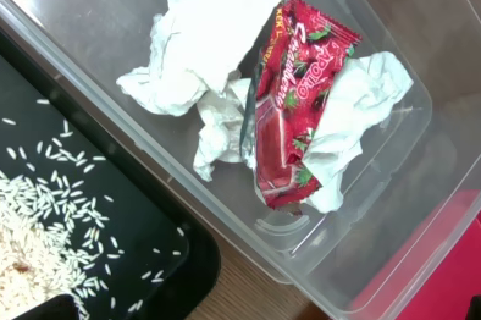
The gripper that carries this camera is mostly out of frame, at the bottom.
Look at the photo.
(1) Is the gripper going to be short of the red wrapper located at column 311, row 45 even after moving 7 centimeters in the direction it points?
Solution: yes
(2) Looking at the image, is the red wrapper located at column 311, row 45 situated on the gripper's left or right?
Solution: right
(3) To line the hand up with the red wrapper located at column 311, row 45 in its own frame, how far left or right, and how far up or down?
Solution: right 2.3 centimeters, up 3.7 centimeters
